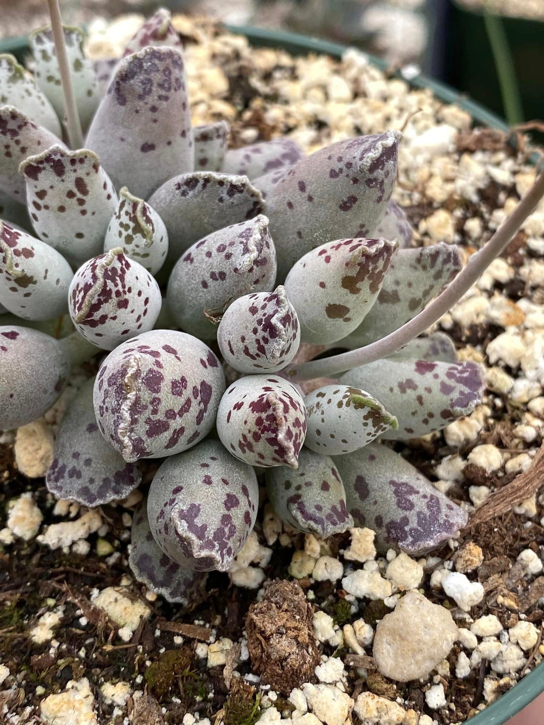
grip width for the purple speckled leaf seen at (145, 122):
1.5 centimeters
